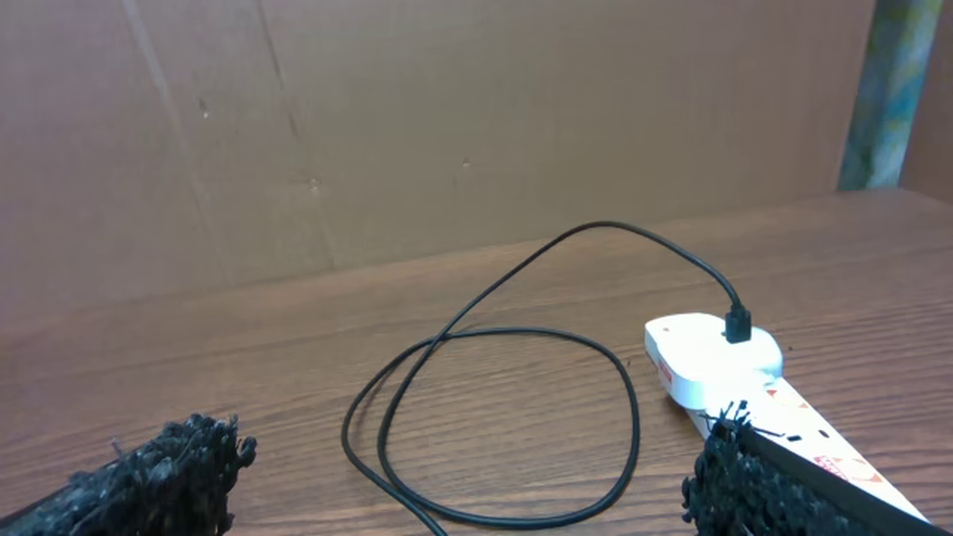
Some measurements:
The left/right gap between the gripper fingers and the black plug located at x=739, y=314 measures 165 millimeters right.
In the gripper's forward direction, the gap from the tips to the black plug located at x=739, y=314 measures 189 millimeters.
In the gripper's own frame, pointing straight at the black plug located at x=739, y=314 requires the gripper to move down.
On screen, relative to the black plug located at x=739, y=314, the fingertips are lower.
